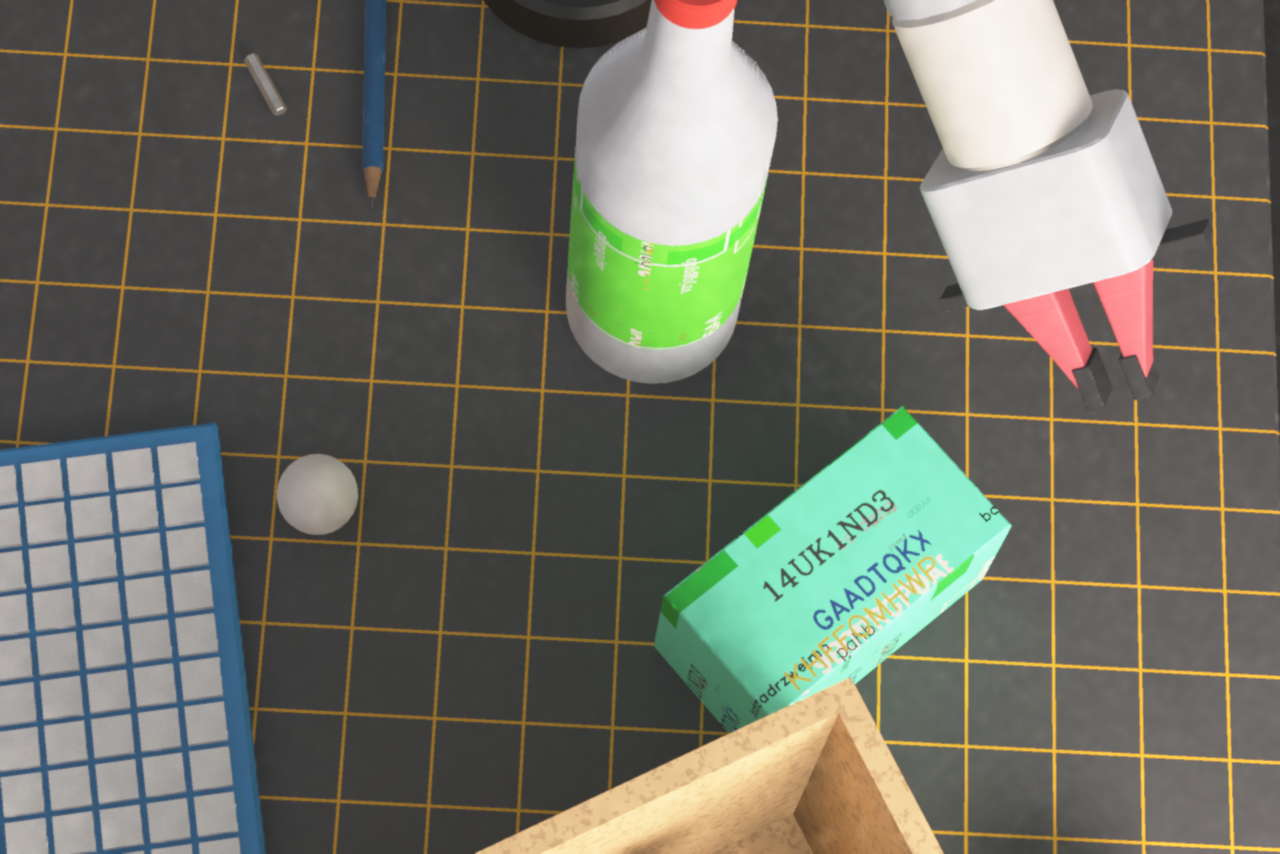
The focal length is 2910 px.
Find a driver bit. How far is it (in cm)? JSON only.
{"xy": [265, 84], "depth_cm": 130.4}
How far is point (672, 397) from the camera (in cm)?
126.8
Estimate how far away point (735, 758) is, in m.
1.040
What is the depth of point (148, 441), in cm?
123.5
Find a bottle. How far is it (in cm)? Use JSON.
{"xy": [667, 193], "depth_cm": 109.1}
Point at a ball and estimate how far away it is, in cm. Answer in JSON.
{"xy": [317, 494], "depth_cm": 121.0}
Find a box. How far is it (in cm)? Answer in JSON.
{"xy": [831, 577], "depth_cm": 116.5}
